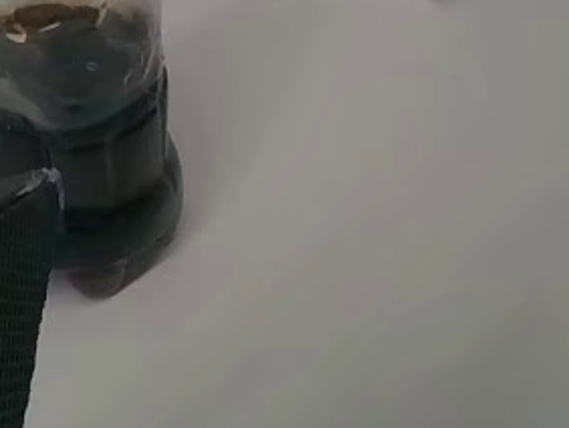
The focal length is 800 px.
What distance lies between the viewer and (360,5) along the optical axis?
0.338 metres

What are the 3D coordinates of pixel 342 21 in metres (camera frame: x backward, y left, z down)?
(-0.331, -0.024, -0.081)

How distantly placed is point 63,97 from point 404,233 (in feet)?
0.400

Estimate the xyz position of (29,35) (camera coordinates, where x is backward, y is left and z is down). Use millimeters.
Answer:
(-170, 57, -39)

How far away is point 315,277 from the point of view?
9.74 inches

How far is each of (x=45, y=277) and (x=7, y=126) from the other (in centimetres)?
10.5

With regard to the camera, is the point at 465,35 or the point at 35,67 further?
the point at 465,35

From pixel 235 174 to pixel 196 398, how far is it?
0.266 ft

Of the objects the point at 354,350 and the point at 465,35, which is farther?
the point at 465,35

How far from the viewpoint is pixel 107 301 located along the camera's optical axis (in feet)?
0.787

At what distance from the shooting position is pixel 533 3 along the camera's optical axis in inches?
13.48

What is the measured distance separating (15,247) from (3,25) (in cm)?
9.8

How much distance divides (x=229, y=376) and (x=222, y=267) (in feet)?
0.120

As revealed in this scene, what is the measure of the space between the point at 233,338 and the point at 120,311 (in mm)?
35

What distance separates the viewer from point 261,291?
24.4 centimetres

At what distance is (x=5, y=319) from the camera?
8.2cm

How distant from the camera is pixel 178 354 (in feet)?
0.754

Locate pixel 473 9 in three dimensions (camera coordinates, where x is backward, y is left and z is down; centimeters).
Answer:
(-33.8, -8.1, -8.8)

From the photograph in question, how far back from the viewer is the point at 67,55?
0.176 m

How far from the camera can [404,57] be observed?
0.317 m

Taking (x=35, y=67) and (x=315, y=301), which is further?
(x=315, y=301)
